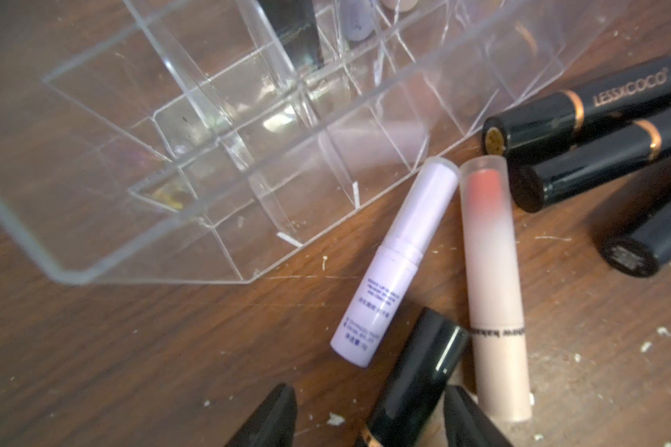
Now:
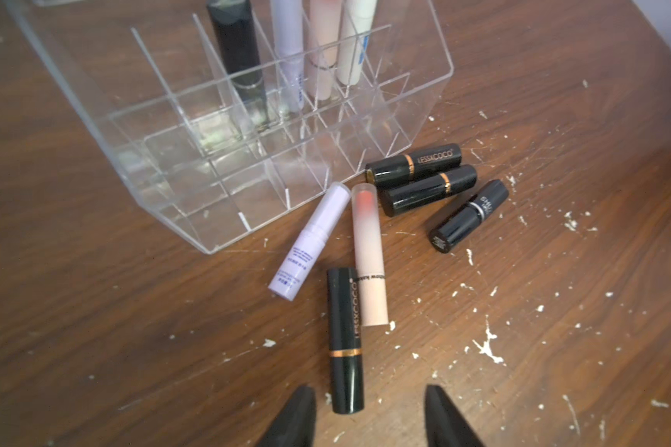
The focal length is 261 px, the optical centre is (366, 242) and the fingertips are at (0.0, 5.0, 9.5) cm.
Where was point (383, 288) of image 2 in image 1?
[523, 353]
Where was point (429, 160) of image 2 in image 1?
[618, 96]
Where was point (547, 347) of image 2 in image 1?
out of view
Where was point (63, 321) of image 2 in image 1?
[84, 376]
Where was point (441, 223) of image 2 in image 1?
[633, 220]
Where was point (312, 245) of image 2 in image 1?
[397, 275]
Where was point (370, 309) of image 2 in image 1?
[500, 391]
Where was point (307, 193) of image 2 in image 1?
[386, 179]
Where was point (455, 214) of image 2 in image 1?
[665, 202]
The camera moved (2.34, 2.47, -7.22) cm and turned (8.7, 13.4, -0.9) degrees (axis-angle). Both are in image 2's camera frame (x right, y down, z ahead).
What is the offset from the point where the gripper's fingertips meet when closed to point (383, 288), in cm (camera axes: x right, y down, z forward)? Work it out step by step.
Same point in image 1: (523, 353)
Lens distortion: small
With the camera's turn undone = (523, 353) rotated by (-8.7, -13.4, 0.9) degrees = (455, 390)
Shift in y = 390 - 288 = 102 px
Pixels from centre = 390 - 242 = 148 px
Depth = (focal length * move down - pixels from centre * move ahead) / shift = (261 * 2.47 - 148 * (-7.22)) / 102 = (644.67 - (-1068.56)) / 102 = 1713.23 / 102 = 16.8 cm
Right of the camera: about 1.1 cm
Down from the camera: about 2.8 cm
Offset = (right, down, depth) - fingertips = (1.1, 2.8, 16.8) - (0.0, 5.0, 9.5) = (1.1, -2.2, 7.3) cm
If I closed now, would that point be between the fingertips? no
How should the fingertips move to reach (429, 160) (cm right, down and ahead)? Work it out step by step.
Same point in image 1: (618, 96)
Lens distortion: small
With the camera's turn undone = (618, 96) rotated by (-8.7, -13.4, 0.9) degrees = (511, 165)
Shift in x = 511 - 429 = 82 px
Pixels from centre = 511 - 366 = 145 px
Depth = (focal length * move right - pixels from centre * move ahead) / shift = (261 * 2.34 - 145 * (-7.22)) / 82 = (610.74 - (-1046.9)) / 82 = 1657.64 / 82 = 20.2 cm
Right of the camera: about 5.0 cm
Down from the camera: about -6.0 cm
Offset = (right, down, depth) - fingertips = (5.0, -6.0, 20.2) - (0.0, 5.0, 9.5) = (5.0, -11.0, 10.7) cm
If I closed now, would that point be between the fingertips? no
